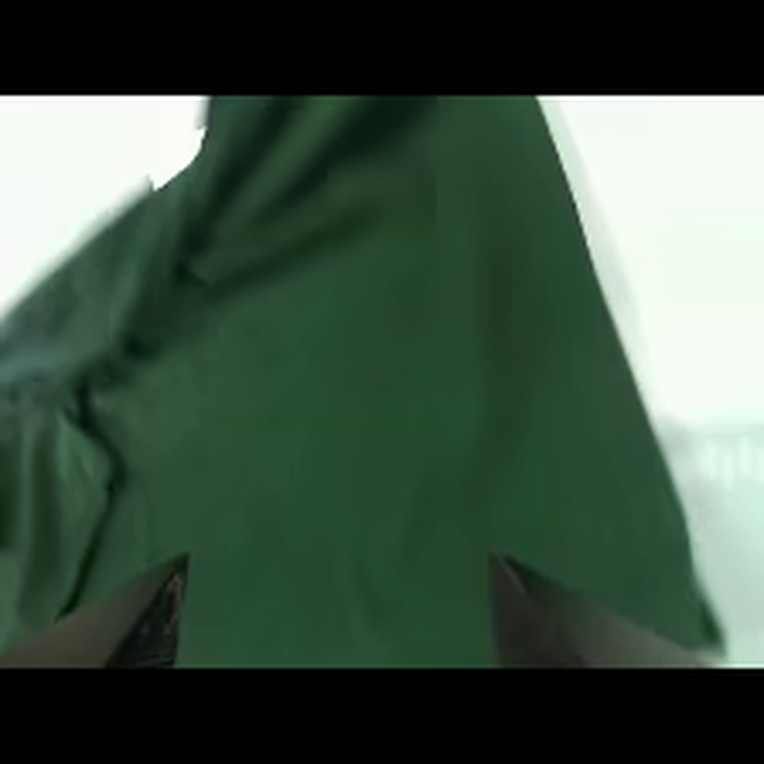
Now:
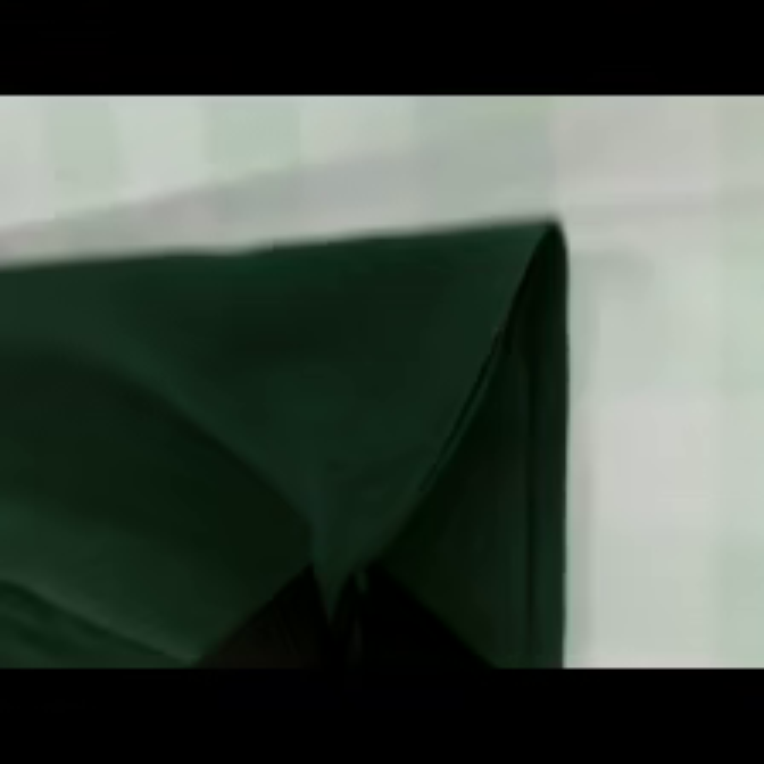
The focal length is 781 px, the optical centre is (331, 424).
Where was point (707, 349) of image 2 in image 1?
out of view
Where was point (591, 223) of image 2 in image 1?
out of view
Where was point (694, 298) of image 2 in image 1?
out of view
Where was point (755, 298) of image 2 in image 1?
out of view
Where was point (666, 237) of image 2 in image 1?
out of view
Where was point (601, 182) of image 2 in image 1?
out of view
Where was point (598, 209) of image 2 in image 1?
out of view
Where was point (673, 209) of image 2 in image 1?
out of view
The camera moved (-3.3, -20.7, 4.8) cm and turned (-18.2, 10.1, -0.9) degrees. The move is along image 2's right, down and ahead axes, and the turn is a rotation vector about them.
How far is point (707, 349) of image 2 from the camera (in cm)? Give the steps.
Match in image 1: out of view, so can't triangulate
Depth ~ 19.8 cm
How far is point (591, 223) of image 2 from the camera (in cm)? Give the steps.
Match in image 1: out of view, so can't triangulate
Depth ~ 20.4 cm
